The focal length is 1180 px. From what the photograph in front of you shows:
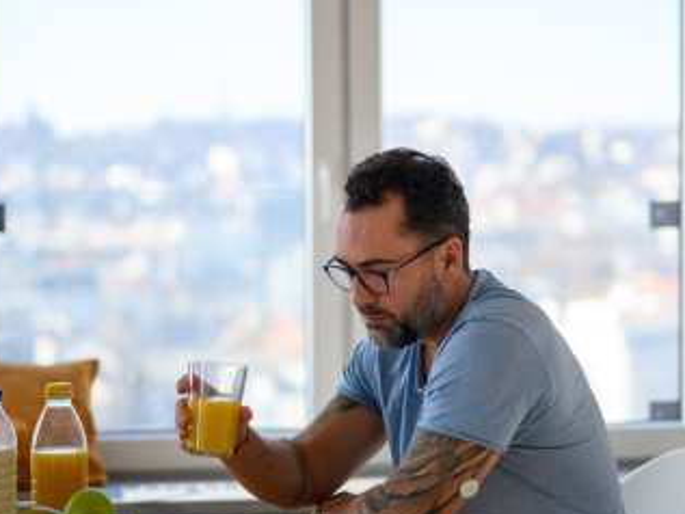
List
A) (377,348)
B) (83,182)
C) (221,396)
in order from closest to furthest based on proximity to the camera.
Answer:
(221,396), (377,348), (83,182)

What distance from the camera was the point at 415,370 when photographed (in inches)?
83.7

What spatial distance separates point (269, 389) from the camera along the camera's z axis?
3.24 metres

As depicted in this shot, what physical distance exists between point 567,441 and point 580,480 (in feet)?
0.23

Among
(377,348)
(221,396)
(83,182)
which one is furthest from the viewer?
(83,182)

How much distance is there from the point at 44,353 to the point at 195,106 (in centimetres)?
78

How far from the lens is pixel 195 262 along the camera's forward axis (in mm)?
3208

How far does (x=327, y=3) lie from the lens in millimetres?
3156

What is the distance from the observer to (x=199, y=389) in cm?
185

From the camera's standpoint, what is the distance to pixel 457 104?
3.25m

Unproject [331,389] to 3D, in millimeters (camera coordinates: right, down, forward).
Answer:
(-29, 360, 3195)

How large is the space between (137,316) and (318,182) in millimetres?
608

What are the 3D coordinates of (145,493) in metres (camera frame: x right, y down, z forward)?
(-0.48, 0.58, 2.91)

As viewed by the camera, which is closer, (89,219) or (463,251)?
(463,251)

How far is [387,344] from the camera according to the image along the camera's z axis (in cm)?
205

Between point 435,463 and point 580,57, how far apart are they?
1.82m

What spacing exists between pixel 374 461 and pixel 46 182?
3.80ft

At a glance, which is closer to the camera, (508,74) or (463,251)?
(463,251)

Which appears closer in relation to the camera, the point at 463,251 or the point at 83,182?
the point at 463,251

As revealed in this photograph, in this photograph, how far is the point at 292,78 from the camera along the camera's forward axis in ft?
10.6

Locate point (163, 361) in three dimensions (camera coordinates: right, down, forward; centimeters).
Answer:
(-48, 28, 320)

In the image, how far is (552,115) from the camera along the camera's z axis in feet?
10.7

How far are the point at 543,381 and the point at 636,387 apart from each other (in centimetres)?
154
